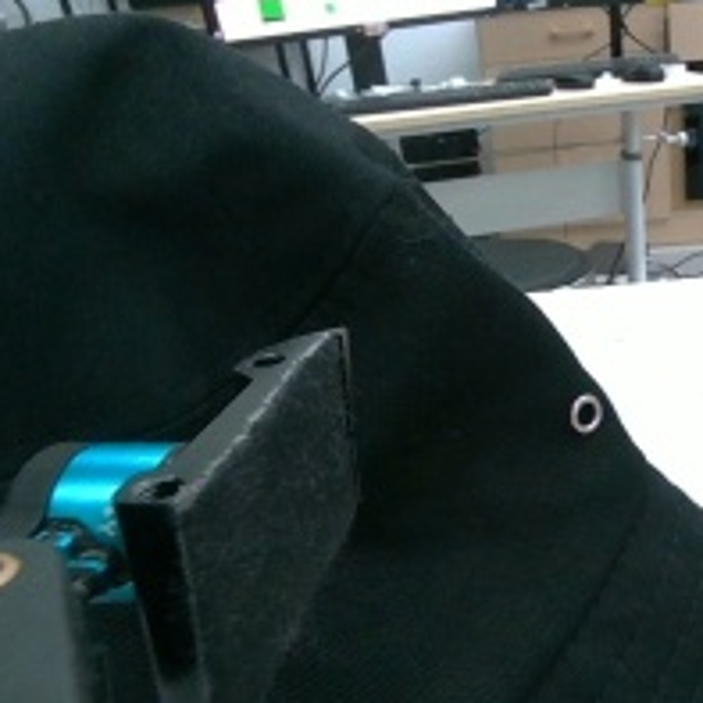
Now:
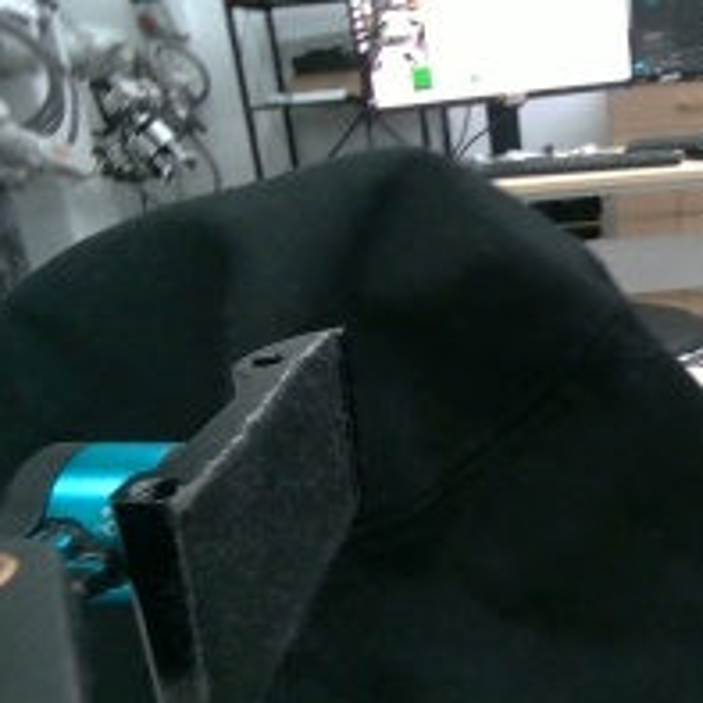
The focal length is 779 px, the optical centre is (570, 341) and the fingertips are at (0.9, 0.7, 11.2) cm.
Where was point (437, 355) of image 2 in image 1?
[188, 251]
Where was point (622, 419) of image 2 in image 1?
[406, 311]
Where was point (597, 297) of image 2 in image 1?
[367, 177]
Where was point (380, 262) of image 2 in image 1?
[104, 146]
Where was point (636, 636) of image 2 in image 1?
[440, 542]
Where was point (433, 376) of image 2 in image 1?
[186, 275]
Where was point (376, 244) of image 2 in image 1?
[98, 126]
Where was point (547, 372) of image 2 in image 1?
[320, 265]
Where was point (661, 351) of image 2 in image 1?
[445, 235]
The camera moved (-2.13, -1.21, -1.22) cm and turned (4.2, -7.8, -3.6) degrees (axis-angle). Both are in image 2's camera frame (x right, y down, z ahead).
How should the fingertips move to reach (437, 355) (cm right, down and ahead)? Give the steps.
Match in image 1: (188, 251)
Lens distortion: small
With the camera's turn undone = (188, 251) rotated by (-4.2, 7.8, 3.6) degrees = (318, 293)
Disparity in x = 318 - 437 = -119 px
Pixels from centre = 318 - 570 = -252 px
Depth = (focal length * move right - pixels from centre * move ahead) / disparity = (779 * (-2.13) - (-252) * (-1.22)) / (-119) = (-1659.27 - 307.44) / (-119) = -1966.71 / (-119) = 16.5 cm
Right of the camera = (x - centre x) * depth / focal length = (437 - 570) * 16.5 / 779 = -2.8 cm
Down from the camera = (y - centre y) * depth / focal length = (355 - 341) * 16.5 / 779 = 0.3 cm
From the fingertips = (right, down, depth) - fingertips = (-2.8, 0.3, 16.5) - (0.9, 0.7, 11.2) = (-3.7, -0.4, 5.3) cm
Between the fingers? no
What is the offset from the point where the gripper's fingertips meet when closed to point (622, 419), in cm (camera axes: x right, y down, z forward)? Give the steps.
Match in image 1: (406, 311)
Lens distortion: small
With the camera's turn undone = (406, 311) rotated by (-4.2, 7.8, 3.6) degrees = (515, 361)
Disparity in x = 515 - 622 = -107 px
Pixels from centre = 515 - 570 = -55 px
Depth = (focal length * move right - pixels from centre * move ahead) / disparity = (779 * (-2.13) - (-55) * (-1.22)) / (-107) = (-1659.27 - 67.1) / (-107) = -1726.37 / (-107) = 16.1 cm
Right of the camera = (x - centre x) * depth / focal length = (622 - 570) * 16.1 / 779 = 1.1 cm
Down from the camera = (y - centre y) * depth / focal length = (419 - 341) * 16.1 / 779 = 1.6 cm
From the fingertips = (right, down, depth) - fingertips = (1.1, 1.6, 16.1) - (0.9, 0.7, 11.2) = (0.2, 0.9, 4.9) cm
Between the fingers? no
